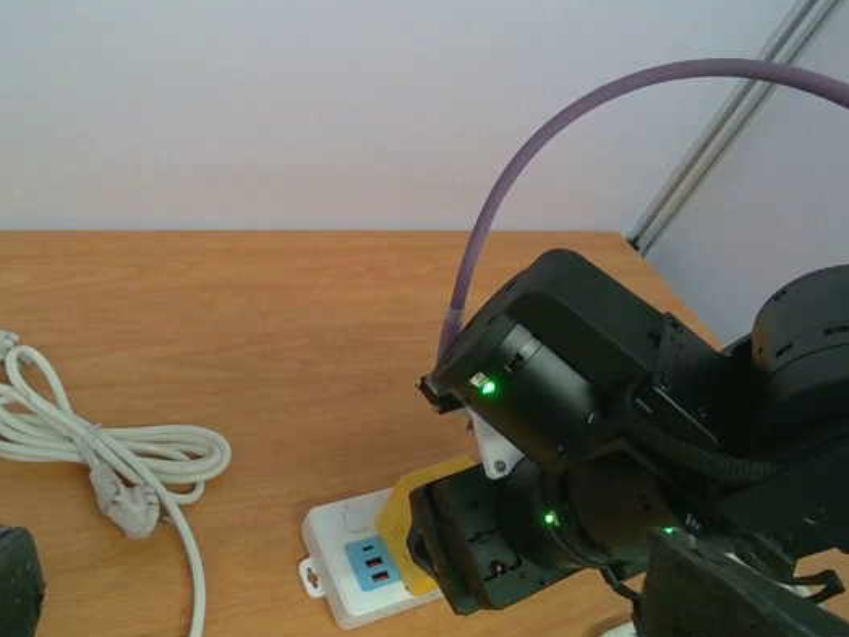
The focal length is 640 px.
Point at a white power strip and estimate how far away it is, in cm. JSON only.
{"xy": [347, 568], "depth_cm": 41.4}
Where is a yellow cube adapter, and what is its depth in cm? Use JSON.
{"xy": [394, 519], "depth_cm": 41.2}
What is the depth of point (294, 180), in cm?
66.1
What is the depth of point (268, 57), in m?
0.55
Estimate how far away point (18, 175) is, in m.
0.56
